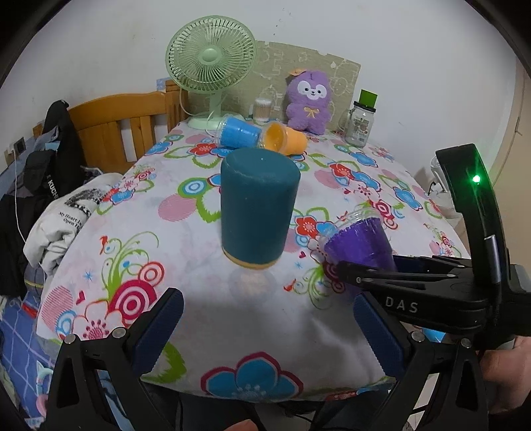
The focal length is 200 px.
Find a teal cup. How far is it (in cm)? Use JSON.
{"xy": [257, 207], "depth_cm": 14.9}
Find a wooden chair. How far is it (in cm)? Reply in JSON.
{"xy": [116, 129], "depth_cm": 55.9}
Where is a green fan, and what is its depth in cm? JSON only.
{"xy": [211, 63], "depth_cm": 33.0}
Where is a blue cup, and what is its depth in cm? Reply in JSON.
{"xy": [241, 133], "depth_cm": 37.1}
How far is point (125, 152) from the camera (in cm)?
65.7
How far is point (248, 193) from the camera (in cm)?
14.3
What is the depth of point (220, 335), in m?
0.154
